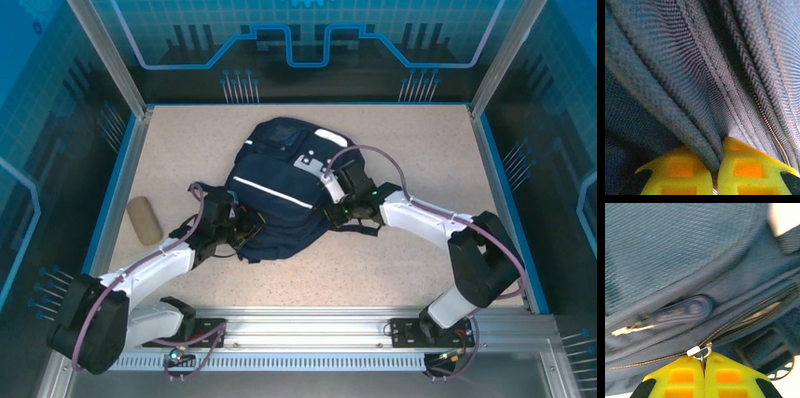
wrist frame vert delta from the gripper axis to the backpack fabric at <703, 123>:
Up: 0.027 m
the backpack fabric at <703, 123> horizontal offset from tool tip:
Left: 0.004 m
